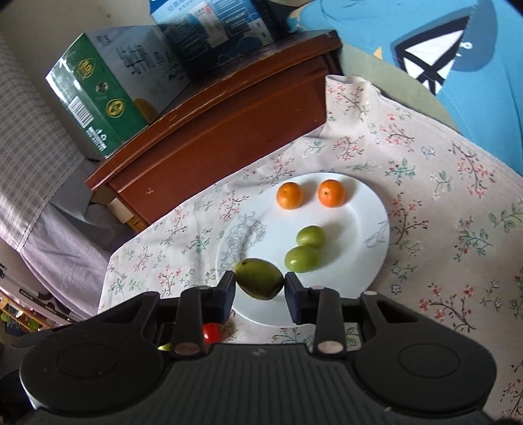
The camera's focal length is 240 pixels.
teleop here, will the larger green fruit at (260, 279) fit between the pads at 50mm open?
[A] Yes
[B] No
[A] Yes
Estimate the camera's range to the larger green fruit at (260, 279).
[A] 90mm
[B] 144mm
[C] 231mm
[B] 144mm
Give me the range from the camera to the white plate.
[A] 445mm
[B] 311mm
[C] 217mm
[B] 311mm
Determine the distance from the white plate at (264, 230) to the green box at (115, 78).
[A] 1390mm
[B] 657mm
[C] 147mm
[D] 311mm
[D] 311mm
